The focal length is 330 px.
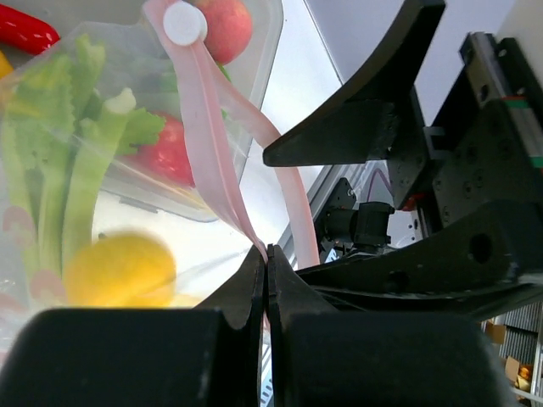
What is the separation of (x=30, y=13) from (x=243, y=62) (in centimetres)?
21.9

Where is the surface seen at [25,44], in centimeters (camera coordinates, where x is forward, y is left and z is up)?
(28.2, 21.3, 14.0)

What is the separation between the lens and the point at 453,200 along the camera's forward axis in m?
0.13

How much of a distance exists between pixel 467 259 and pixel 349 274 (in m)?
0.05

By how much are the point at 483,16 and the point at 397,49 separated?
52.7cm

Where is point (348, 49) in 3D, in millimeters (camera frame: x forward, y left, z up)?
(668, -153, 319)

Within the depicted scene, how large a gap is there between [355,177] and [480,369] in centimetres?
70.2

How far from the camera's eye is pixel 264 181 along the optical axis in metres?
0.53

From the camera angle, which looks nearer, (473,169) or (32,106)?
(473,169)

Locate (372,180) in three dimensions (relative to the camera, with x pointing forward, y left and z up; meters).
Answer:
(0.760, -0.230, 0.061)

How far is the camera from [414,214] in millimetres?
183

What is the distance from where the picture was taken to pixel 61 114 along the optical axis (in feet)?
1.02

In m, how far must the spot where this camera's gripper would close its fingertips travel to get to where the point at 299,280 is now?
0.05

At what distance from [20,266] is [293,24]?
52.2 cm

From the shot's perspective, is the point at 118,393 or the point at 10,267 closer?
the point at 118,393

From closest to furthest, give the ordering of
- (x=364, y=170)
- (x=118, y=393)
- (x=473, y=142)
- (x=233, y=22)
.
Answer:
(x=118, y=393) → (x=473, y=142) → (x=233, y=22) → (x=364, y=170)

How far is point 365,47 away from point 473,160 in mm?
628

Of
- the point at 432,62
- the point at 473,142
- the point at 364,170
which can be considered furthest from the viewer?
the point at 364,170

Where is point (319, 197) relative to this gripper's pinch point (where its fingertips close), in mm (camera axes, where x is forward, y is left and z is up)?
(479, -90, 36)

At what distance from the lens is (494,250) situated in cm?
8.3

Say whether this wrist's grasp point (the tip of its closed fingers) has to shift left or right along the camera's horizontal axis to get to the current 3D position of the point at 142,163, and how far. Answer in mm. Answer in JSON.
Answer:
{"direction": "left", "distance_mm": 140}

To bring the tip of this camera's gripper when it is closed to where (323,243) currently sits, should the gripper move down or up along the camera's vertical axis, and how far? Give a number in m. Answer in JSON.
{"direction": "down", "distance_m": 0.051}

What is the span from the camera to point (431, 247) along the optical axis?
0.10 metres

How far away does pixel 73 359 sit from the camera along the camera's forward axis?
3.0 centimetres

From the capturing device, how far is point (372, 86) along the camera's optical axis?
0.16 m

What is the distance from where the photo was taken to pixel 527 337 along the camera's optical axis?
316.4cm

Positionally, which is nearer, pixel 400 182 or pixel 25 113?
pixel 400 182
